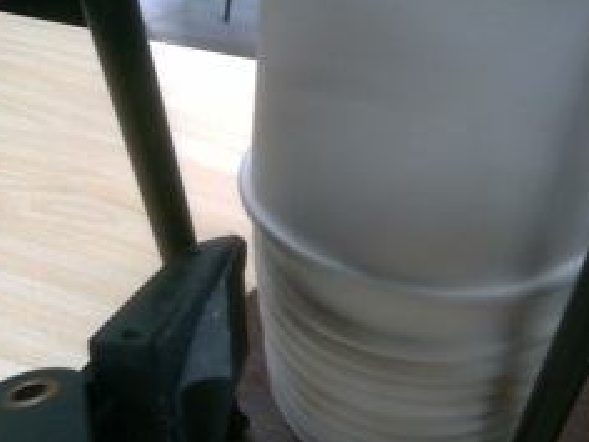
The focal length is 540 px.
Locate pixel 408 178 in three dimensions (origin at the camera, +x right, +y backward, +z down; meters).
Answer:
(0.015, -0.070, -0.006)

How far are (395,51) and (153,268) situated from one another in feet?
0.516

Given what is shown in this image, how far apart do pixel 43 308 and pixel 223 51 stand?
1.894 m

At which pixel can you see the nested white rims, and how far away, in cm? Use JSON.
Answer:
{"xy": [373, 393], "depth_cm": 8.9}

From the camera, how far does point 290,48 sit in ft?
0.227

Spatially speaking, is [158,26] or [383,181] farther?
[158,26]

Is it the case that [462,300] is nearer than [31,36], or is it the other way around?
[462,300]

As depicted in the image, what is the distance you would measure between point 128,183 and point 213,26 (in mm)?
2062

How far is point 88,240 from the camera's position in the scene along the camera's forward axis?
0.702 ft

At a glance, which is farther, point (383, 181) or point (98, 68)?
point (98, 68)

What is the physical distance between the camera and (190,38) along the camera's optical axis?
6.783 feet

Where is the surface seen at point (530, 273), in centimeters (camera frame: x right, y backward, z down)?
(3.6, -8.0, 0.8)

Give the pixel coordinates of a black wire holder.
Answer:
(141, 96)

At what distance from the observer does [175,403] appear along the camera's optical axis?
70 millimetres

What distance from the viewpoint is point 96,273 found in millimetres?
200

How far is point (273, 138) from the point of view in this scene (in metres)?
0.079

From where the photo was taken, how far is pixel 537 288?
0.252ft

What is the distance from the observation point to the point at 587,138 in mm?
62
